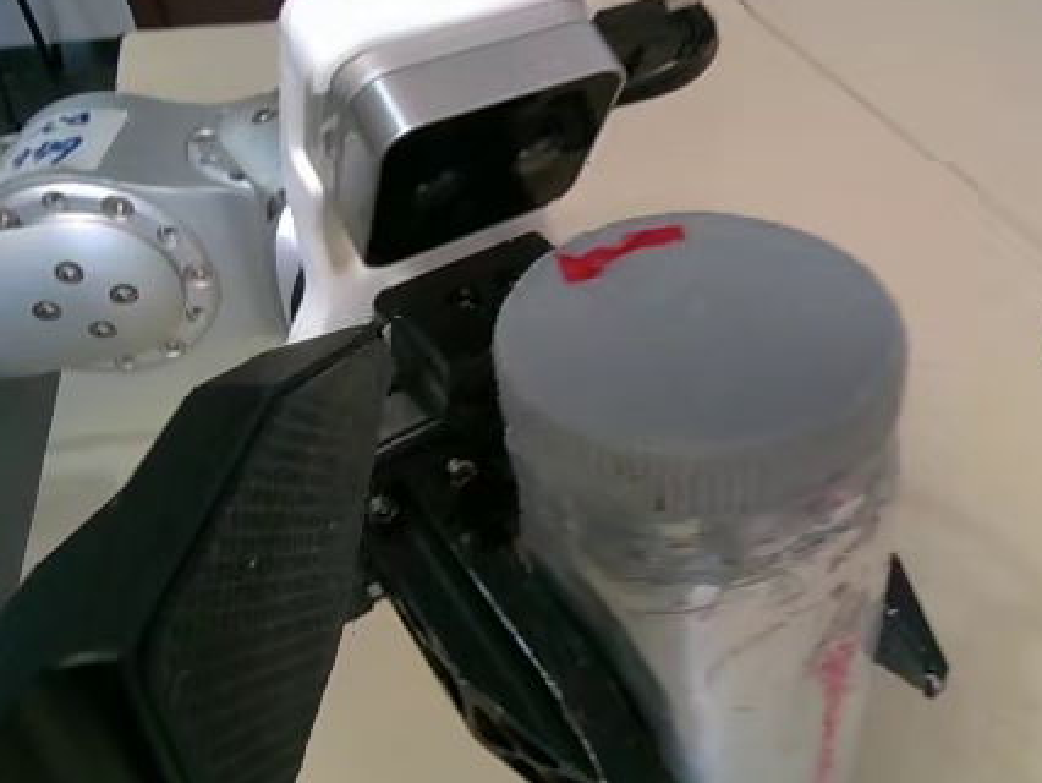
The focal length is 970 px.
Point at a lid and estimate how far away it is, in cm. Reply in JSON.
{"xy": [698, 331], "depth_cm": 11.1}
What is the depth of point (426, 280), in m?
0.176
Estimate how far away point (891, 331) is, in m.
0.112
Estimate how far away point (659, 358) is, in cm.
10.8
